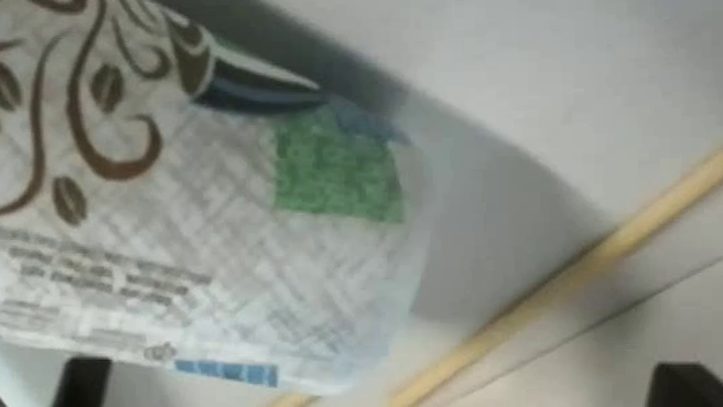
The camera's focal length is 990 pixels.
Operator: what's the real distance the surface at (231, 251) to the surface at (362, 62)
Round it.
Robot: 6 cm
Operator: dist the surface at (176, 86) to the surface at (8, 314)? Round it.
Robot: 5 cm
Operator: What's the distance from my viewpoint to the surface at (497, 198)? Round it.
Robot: 24 cm
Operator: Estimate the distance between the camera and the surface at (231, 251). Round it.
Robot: 17 cm
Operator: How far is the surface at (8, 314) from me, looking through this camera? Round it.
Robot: 16 cm
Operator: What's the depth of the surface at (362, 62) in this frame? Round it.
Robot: 22 cm
